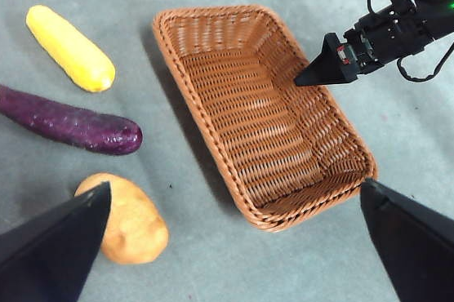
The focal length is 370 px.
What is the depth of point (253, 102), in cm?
51.0
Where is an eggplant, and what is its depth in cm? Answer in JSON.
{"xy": [95, 132], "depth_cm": 37.3}
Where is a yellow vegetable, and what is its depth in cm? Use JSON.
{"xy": [85, 63], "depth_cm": 40.9}
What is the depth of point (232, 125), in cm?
47.4
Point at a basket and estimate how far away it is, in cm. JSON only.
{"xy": [291, 157], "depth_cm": 48.1}
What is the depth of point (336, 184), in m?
0.44
